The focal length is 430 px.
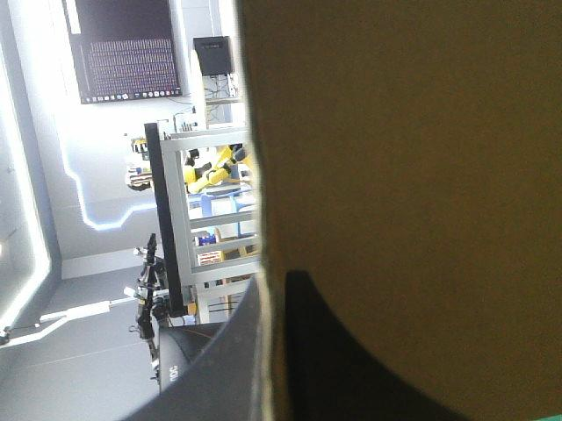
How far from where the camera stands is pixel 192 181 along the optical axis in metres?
3.258

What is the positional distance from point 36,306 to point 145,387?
1756 mm

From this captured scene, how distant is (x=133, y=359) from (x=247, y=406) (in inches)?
164.22

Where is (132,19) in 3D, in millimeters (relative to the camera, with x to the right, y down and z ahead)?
(-1556, -1820, 4695)

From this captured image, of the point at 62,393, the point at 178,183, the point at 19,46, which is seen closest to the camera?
the point at 178,183

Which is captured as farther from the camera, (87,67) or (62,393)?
(87,67)

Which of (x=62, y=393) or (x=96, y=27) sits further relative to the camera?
(x=96, y=27)

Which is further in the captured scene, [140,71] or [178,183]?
[140,71]

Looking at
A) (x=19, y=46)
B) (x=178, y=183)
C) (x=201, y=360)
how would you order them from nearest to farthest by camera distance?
(x=201, y=360), (x=178, y=183), (x=19, y=46)

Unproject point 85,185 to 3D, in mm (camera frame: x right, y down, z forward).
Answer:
(-2109, -38, 4811)

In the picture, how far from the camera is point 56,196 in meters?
4.766

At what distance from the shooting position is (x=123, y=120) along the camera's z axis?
479.3cm

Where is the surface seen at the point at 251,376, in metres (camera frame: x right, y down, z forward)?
(-0.004, 0.030, 0.070)

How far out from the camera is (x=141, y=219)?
5001 millimetres

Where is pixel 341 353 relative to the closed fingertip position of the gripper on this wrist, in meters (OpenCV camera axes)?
(0.010, -0.003, -0.043)

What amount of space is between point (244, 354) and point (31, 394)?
14.044 feet

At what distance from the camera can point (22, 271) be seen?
14.488ft

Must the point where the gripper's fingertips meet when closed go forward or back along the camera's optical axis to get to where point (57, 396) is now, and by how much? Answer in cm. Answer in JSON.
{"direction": "forward", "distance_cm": 335.9}

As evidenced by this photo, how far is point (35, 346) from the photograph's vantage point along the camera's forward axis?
3.968 m

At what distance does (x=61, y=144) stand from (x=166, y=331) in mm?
3668

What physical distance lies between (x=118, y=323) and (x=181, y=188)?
2.850 m

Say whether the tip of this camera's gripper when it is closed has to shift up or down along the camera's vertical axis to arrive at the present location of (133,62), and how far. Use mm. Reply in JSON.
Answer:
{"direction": "up", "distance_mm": 1414}

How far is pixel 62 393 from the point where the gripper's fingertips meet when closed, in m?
4.116

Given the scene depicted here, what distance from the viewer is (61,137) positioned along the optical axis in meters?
4.683

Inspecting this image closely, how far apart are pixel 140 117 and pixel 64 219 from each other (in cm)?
139.7

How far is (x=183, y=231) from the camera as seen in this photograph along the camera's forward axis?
1.903m

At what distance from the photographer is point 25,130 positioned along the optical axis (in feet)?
14.765
